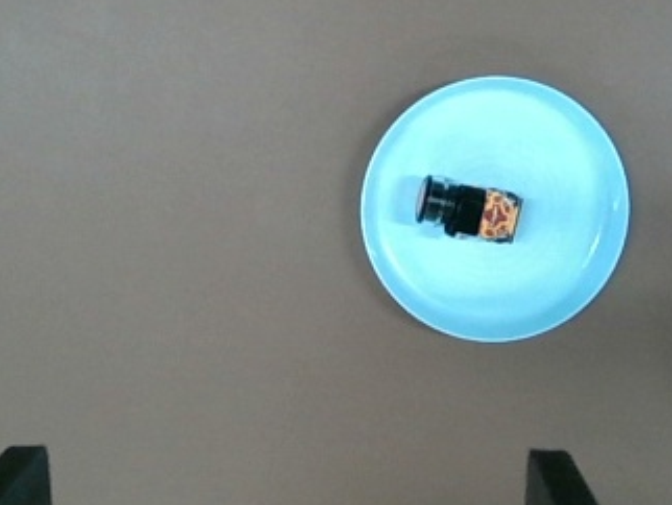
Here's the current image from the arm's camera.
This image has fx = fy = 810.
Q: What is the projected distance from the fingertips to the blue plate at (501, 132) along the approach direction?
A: 41.0 centimetres.
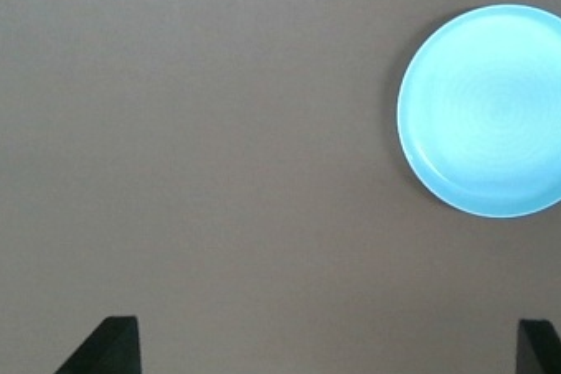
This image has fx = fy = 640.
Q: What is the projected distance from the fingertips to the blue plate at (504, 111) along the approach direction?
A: 40.1 centimetres.
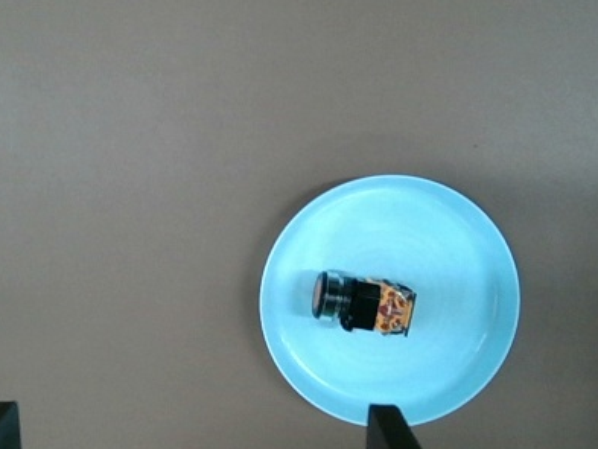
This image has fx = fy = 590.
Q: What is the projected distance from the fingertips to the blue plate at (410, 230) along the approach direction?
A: 26.8 centimetres.
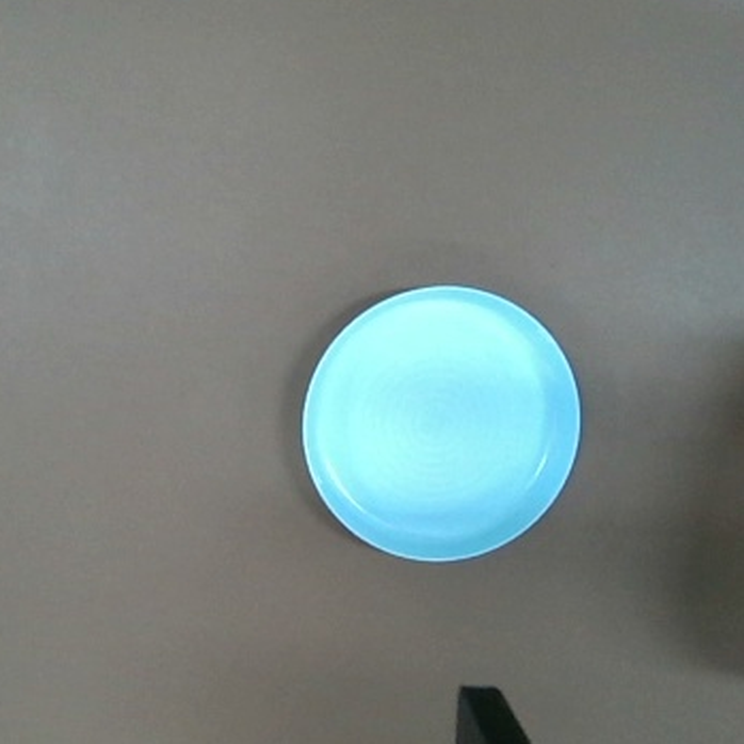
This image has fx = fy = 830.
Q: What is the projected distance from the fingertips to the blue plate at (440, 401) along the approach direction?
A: 40.1 centimetres.
